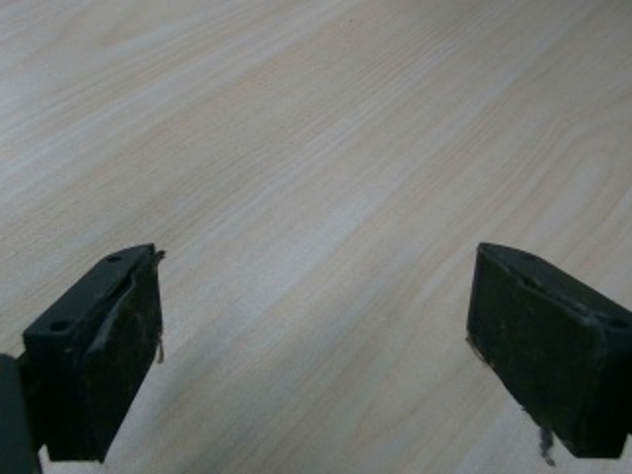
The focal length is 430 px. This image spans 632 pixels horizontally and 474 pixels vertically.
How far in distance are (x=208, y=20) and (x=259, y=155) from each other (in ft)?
0.264

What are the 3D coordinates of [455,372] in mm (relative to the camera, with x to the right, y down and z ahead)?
(41, 40, 130)

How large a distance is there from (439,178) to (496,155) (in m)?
0.029

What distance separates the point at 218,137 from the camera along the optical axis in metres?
0.160

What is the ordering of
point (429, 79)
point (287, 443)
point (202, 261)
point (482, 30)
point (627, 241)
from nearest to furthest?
point (287, 443)
point (202, 261)
point (627, 241)
point (429, 79)
point (482, 30)

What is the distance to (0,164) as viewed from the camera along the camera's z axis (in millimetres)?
140

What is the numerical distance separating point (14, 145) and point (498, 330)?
163 mm

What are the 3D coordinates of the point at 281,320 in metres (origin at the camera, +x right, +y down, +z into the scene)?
(-0.011, 0.025, 0.130)

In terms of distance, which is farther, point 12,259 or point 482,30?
point 482,30

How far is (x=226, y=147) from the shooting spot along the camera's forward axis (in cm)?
15.8

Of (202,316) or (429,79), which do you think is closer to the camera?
(202,316)

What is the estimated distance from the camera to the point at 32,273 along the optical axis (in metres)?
0.124

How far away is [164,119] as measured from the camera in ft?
0.525

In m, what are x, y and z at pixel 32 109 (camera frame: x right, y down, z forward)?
(-0.107, -0.048, 0.153)

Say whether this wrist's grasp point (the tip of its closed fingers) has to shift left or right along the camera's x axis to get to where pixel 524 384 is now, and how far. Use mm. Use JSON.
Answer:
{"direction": "right", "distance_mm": 38}

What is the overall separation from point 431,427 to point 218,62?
6.21 inches

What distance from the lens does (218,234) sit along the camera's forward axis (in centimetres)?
14.0

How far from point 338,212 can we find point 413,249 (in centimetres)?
2.8

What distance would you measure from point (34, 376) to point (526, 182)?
0.170m

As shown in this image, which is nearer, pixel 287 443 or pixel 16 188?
pixel 287 443

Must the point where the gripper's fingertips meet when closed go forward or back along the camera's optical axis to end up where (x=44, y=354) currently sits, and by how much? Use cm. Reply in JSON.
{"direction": "back", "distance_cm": 5.4}

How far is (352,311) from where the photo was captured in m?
0.134

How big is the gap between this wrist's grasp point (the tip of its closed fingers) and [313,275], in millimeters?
25

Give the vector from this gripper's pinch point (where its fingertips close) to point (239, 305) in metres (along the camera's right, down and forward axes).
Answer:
(-0.024, 0.013, 0.016)

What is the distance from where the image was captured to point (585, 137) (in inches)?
7.39

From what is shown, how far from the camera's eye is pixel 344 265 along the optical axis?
142 mm

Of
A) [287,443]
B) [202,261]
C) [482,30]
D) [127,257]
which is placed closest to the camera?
[127,257]
